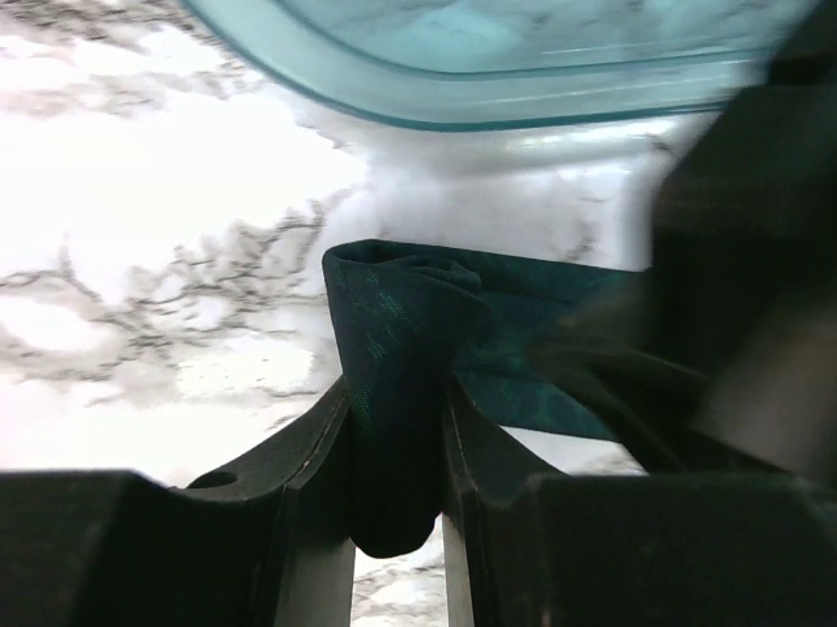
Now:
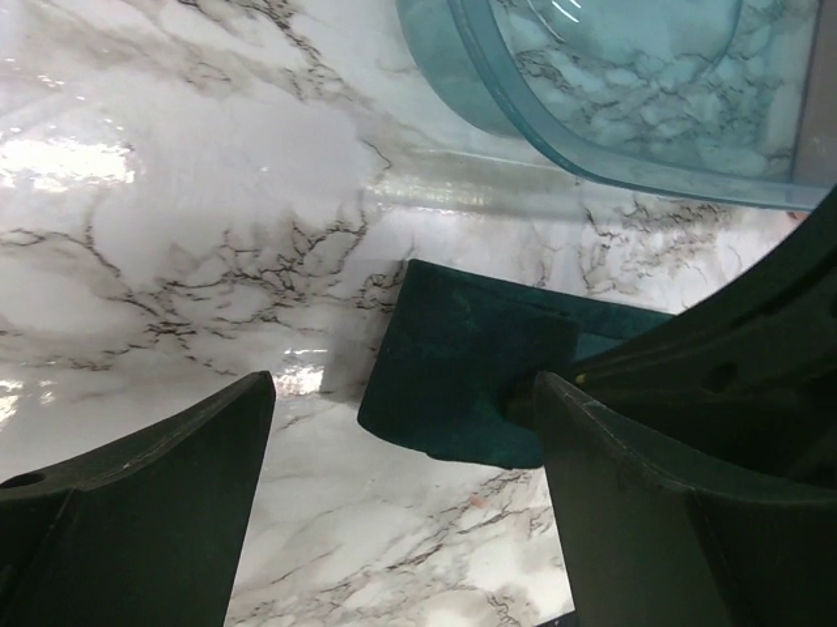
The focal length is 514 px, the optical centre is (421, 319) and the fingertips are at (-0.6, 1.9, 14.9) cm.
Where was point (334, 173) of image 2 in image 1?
[276, 167]
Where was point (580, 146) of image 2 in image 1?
[414, 86]
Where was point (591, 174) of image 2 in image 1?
[437, 124]
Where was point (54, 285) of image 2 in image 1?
[52, 313]
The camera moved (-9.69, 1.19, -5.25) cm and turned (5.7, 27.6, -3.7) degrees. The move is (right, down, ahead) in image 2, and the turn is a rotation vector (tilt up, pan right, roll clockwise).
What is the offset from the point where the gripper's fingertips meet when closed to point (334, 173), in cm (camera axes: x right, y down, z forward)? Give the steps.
In image 1: (276, 167)
Lens distortion: small
Without the rotation = (276, 167) rotated by (-5.7, -27.6, 3.7) degrees = (-40, 163)
Disparity in x = -40 - 334 = -374 px
Pixels from centre = -40 - 421 = -461 px
Depth = (focal length * move right - pixels from centre * move ahead) / disparity = (514 * (-9.69) - (-461) * (-5.25)) / (-374) = (-4980.66 - 2420.25) / (-374) = -7400.91 / (-374) = 19.8 cm
Right of the camera = (x - centre x) * depth / focal length = (334 - 421) * 19.8 / 514 = -3.4 cm
Down from the camera = (y - centre y) * depth / focal length = (173 - 319) * 19.8 / 514 = -5.6 cm
Offset = (right, down, depth) - fingertips = (-3.4, -5.6, 19.8) - (-0.6, 1.9, 14.9) = (-2.8, -7.5, 4.9) cm
Would closing now pinch that exact spot? no
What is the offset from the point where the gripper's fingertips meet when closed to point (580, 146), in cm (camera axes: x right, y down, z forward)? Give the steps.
In image 1: (414, 86)
Lens distortion: small
Without the rotation = (414, 86) rotated by (-5.7, -27.6, 3.7) degrees = (166, 113)
Disparity in x = 166 - 580 = -414 px
Pixels from centre = 166 - 421 = -255 px
Depth = (focal length * move right - pixels from centre * move ahead) / disparity = (514 * (-9.69) - (-255) * (-5.25)) / (-414) = (-4980.66 - 1338.75) / (-414) = -6319.41 / (-414) = 15.3 cm
Right of the camera = (x - centre x) * depth / focal length = (580 - 421) * 15.3 / 514 = 4.7 cm
Down from the camera = (y - centre y) * depth / focal length = (146 - 319) * 15.3 / 514 = -5.1 cm
Offset = (right, down, depth) - fingertips = (4.7, -5.1, 15.3) - (-0.6, 1.9, 14.9) = (5.3, -7.0, 0.4) cm
Would closing now pinch that exact spot? no
